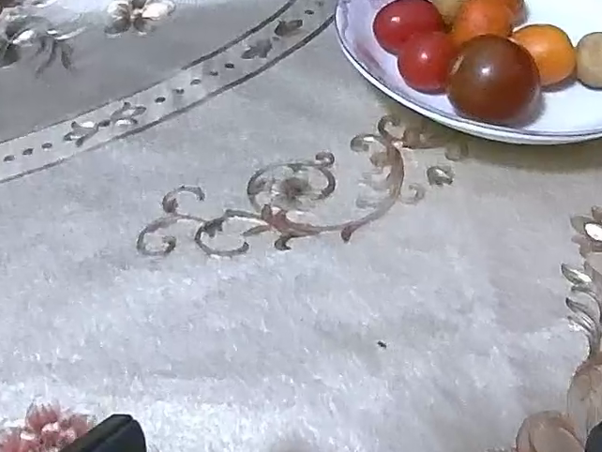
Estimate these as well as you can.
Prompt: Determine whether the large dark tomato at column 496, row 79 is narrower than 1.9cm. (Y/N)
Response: N.

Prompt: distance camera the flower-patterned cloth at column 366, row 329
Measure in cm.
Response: I'd say 26cm.

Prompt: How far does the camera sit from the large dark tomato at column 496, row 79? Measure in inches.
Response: Close to 11in.

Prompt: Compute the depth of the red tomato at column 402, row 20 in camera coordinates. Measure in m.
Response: I'd estimate 0.33m.

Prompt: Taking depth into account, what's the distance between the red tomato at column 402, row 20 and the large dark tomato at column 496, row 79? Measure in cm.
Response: They're about 7cm apart.

